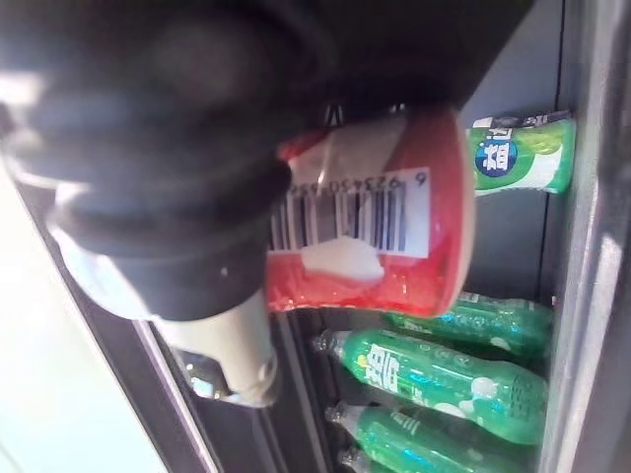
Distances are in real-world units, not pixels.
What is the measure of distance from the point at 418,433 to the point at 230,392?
31.5cm

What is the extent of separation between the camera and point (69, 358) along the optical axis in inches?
12.18

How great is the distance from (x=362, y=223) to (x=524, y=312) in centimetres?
35.4

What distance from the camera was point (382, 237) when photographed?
0.070 m

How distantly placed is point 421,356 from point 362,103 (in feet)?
0.892

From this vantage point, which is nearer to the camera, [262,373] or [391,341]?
[262,373]

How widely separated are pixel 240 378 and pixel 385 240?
0.049m

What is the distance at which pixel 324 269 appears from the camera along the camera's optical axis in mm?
76

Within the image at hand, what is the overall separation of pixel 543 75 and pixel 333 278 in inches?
15.19

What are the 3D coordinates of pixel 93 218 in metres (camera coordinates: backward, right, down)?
(-0.047, -0.034, -0.005)

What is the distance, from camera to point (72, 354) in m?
0.306

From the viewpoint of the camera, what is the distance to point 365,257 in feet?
0.236

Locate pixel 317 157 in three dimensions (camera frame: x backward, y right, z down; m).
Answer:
(-0.073, 0.003, -0.022)

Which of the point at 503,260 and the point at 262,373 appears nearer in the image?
the point at 262,373

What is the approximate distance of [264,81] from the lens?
4.6 cm

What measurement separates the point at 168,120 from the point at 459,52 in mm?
62

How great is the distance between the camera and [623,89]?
94 mm

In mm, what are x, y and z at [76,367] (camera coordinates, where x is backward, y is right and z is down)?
(-309, -240, 124)

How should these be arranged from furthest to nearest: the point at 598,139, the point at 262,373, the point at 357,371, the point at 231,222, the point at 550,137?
the point at 357,371, the point at 550,137, the point at 598,139, the point at 262,373, the point at 231,222

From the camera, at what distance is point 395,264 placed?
0.231 feet

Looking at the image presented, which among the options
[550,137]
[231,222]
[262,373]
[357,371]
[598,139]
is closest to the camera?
[231,222]

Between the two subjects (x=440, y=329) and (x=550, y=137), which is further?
(x=440, y=329)

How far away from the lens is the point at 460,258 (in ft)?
0.217
